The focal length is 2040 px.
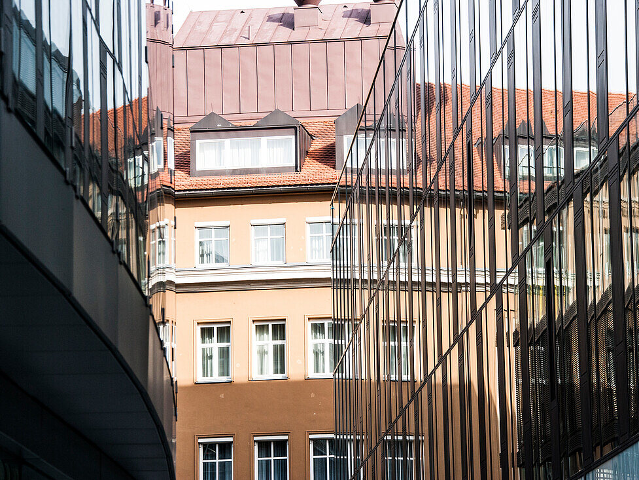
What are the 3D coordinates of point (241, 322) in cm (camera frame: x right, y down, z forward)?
(-271, 284, 7032)

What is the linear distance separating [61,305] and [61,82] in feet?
5.68

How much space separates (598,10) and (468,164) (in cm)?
787

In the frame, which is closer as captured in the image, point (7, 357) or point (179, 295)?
point (7, 357)

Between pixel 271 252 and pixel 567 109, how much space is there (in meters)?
53.6

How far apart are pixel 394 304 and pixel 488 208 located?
11.4m

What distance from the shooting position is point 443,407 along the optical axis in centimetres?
2521

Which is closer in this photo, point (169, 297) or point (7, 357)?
point (7, 357)

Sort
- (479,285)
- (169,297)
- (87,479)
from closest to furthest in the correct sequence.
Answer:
(479,285) < (87,479) < (169,297)

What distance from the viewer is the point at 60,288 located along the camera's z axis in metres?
14.8

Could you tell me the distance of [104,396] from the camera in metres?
23.4

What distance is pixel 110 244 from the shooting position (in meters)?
18.8

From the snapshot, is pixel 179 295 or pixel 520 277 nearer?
pixel 520 277

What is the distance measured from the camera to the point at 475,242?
22367 millimetres

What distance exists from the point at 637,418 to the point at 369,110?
95.2 feet

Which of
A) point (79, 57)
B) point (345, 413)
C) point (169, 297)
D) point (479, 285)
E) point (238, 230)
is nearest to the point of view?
point (79, 57)

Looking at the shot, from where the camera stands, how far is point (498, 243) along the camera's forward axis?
20.3m

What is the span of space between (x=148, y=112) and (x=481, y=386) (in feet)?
24.5

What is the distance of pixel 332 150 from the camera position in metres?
77.1

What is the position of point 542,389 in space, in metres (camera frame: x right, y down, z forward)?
(1.95, 1.31, 17.84)

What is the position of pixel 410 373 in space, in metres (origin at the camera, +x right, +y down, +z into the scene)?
(1.33, 1.95, 29.73)

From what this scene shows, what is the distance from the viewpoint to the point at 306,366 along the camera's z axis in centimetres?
6925

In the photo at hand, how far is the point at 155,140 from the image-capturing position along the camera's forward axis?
94.7ft
